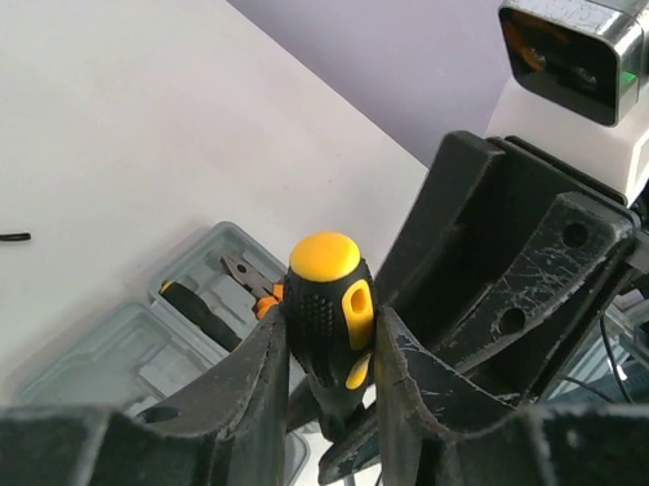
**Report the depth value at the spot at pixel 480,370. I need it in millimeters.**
186 mm

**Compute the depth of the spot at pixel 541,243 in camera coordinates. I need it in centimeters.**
15.6 cm

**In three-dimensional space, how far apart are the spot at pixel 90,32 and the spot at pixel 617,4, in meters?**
0.615 m

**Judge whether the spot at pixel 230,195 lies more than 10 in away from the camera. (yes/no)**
Yes

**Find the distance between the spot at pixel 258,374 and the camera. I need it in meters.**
0.093 m

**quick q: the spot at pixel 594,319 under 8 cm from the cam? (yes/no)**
No

